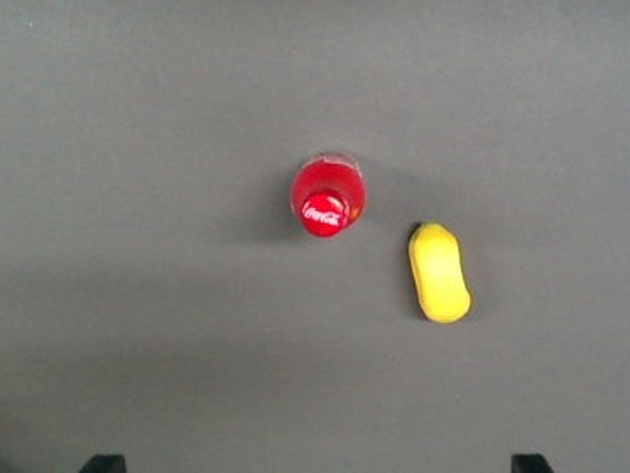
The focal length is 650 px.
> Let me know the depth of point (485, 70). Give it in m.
0.539 metres
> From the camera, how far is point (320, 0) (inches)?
21.0 inches
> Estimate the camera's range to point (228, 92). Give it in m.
0.552 metres
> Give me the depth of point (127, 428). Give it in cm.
61.7 centimetres
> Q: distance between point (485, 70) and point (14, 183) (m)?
0.414 metres
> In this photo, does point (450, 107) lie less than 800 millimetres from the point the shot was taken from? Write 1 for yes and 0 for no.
1
